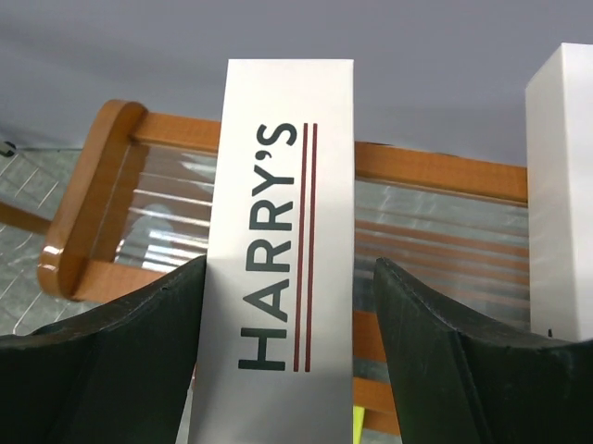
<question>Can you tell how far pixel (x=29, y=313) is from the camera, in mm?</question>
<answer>466</answer>
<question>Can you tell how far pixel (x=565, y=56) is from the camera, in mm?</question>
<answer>158</answer>
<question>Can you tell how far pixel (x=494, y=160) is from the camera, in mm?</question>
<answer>494</answer>
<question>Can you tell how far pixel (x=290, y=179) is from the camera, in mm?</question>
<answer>140</answer>
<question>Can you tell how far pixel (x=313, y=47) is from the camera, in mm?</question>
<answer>331</answer>
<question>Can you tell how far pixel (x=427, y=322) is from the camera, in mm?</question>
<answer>83</answer>
